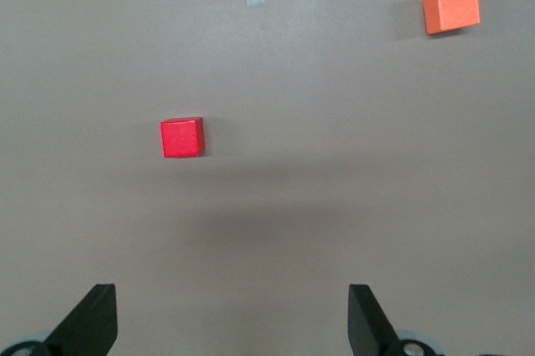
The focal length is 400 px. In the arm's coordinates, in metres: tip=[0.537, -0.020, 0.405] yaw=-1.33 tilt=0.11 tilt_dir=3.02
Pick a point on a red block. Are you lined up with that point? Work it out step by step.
Red block: at (181, 134)
Spot straight below the gripper: (262, 132)
Gap right in the image: about -0.104 m
Gap up in the image: about 0.009 m
Image right, in the arm's axes = (cos(yaw), sin(yaw)) = (cos(-1.33), sin(-1.33)) = (0.238, -0.971)
Image up, in the arm's axes = (-sin(yaw), cos(yaw)) = (0.971, 0.238)
Move = gap right * image right + gap up * image up = -0.104 * (0.238, -0.971) + 0.009 * (0.971, 0.238) = (-0.016, 0.103) m
New position = tip + move = (0.537, -0.020) + (-0.016, 0.103) = (0.521, 0.083) m
Length of the move = sqrt((-0.016)^2 + 0.103^2) = 0.104 m
Lined up (within 0.02 m)? 0.104 >= 0.02, so no
